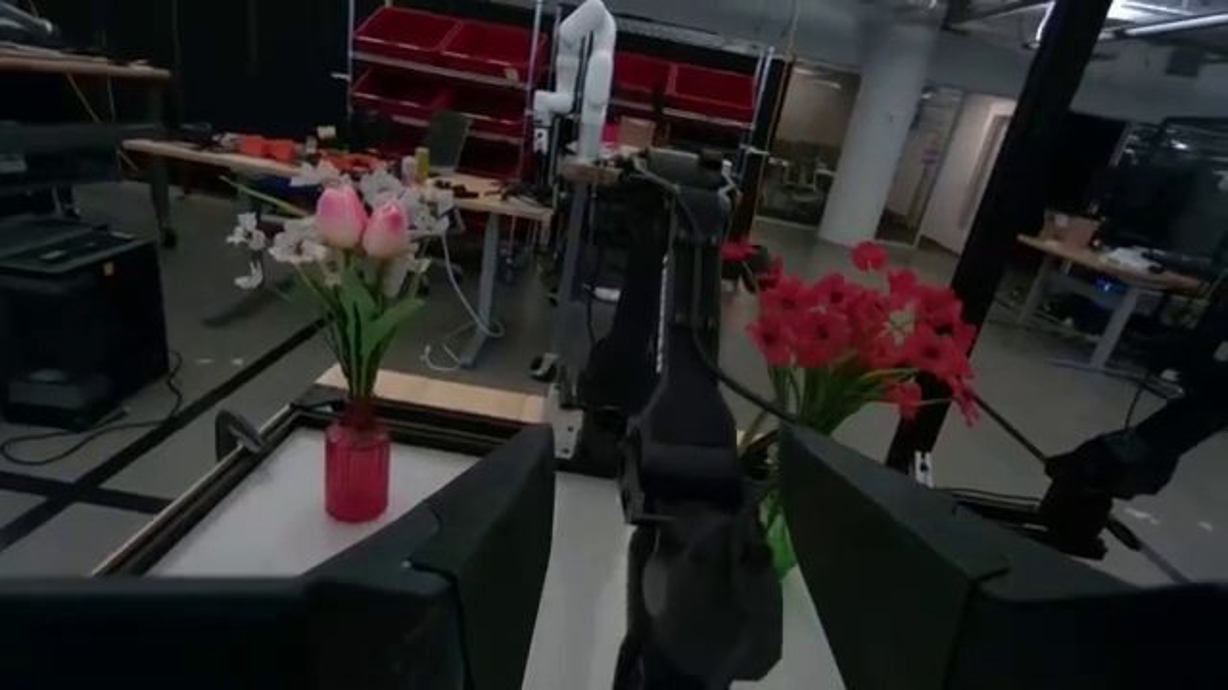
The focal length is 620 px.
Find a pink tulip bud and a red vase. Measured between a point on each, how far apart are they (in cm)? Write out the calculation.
Pink tulip bud: at (338, 207), depth ~ 45.3 cm
Red vase: at (355, 437), depth ~ 58.6 cm
Offset across the image ~ 19.2 cm
Depth offset = 58.6 - 45.3 = 13.3 cm
Straight-line distance = sqrt(offset across the image**2 + depth offset**2) = sqrt(19.2**2 + 13.3**2) = 23.4 cm
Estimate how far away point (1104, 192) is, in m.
4.798
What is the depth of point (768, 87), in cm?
431.7
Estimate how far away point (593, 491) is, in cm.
72.9
